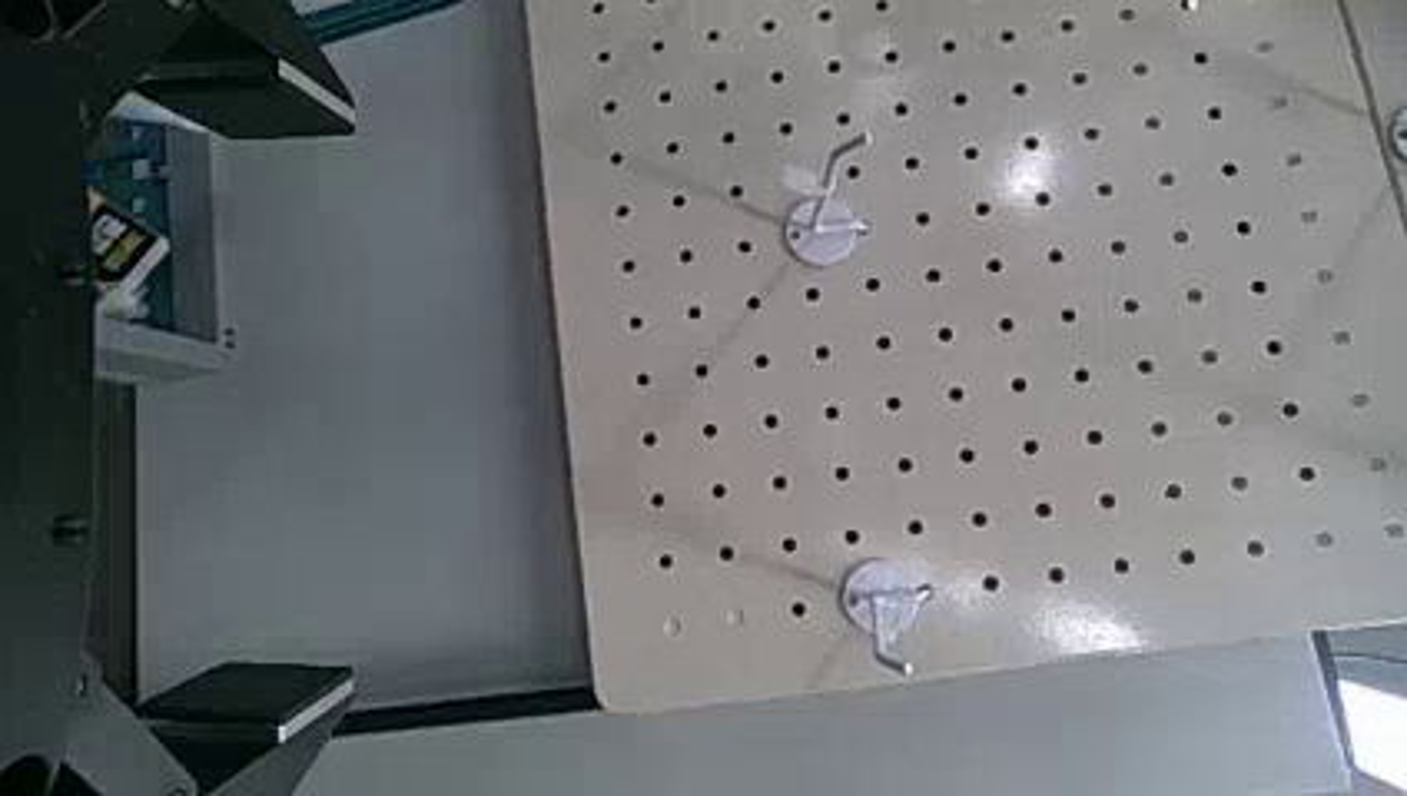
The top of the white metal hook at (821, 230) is 91 mm above the table.
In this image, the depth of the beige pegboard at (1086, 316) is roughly 332 mm.
